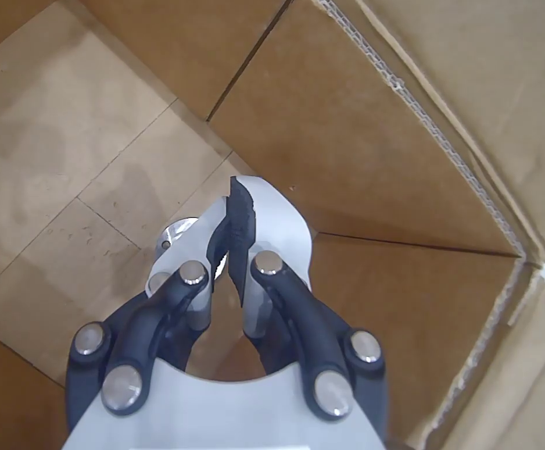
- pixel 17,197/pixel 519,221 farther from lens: pixel 17,197
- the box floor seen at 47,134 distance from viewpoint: 17.3 cm
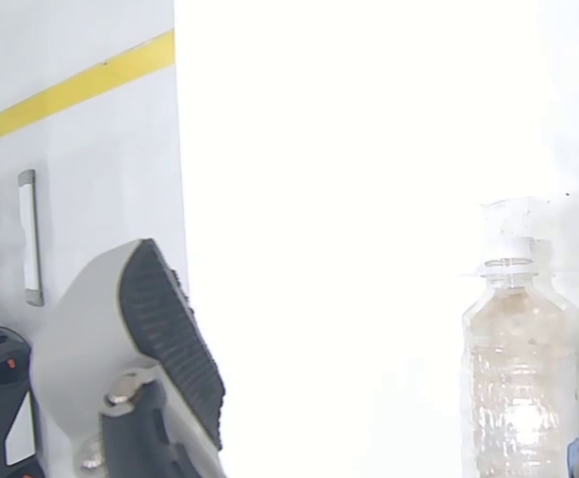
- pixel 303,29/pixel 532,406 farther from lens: pixel 303,29
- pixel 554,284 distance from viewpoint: 24.2 cm
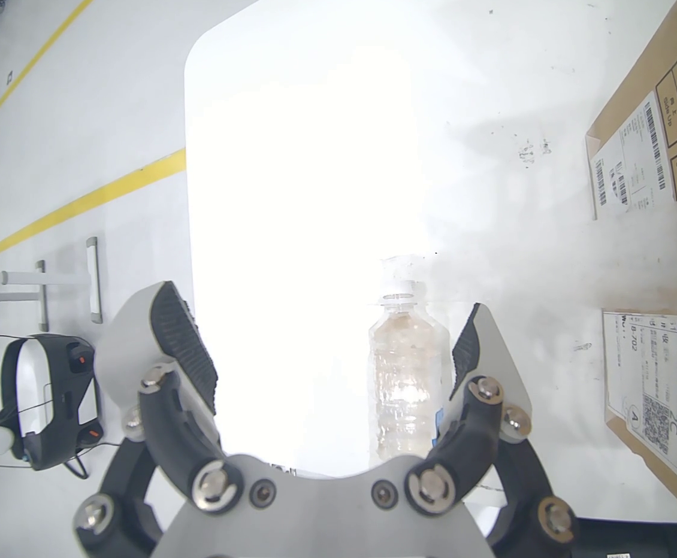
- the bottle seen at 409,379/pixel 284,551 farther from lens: the bottle seen at 409,379
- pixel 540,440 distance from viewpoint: 23.6 cm
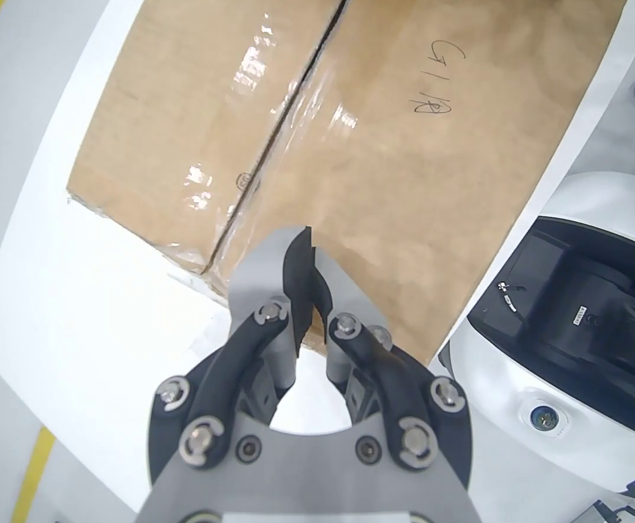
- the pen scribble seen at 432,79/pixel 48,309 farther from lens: pixel 48,309
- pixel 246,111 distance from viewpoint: 14.3 cm
